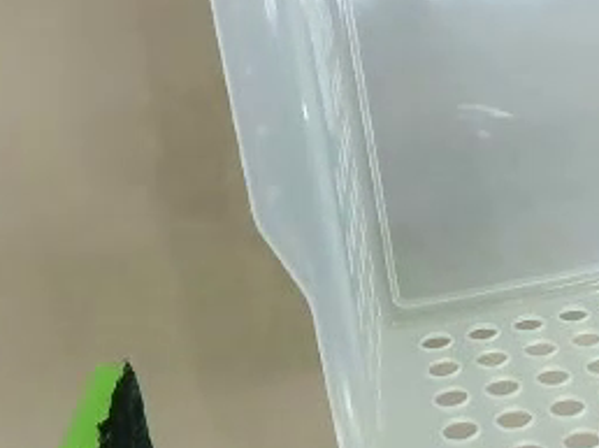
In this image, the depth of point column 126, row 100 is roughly 20 cm.
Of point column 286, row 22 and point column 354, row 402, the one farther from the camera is point column 354, row 402.
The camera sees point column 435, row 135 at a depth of 20 cm.
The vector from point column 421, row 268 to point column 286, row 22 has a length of 11 cm.
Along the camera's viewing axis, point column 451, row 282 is 22 cm out.
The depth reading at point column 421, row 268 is 22 cm.
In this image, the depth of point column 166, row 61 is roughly 20 cm.
